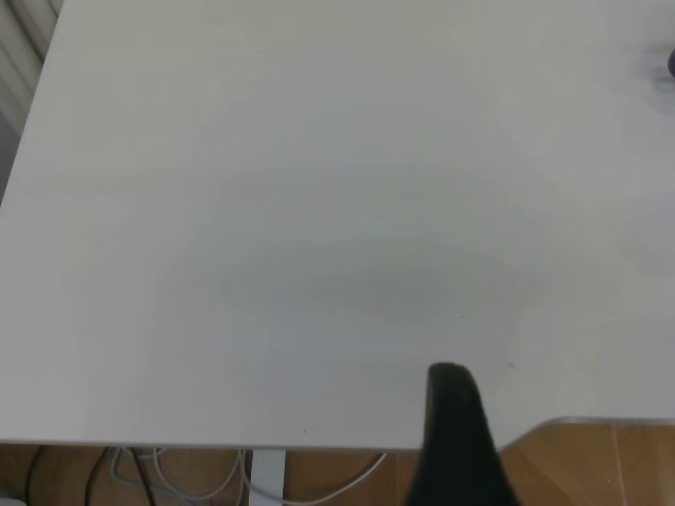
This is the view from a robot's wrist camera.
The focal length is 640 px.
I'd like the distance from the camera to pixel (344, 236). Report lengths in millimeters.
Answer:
530
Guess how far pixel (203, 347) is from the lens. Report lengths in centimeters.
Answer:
49.6
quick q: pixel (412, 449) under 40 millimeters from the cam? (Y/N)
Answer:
N
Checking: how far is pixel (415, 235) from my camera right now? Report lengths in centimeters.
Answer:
52.7
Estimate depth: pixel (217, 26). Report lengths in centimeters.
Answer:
63.1
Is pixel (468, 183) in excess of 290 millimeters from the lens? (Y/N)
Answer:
Y
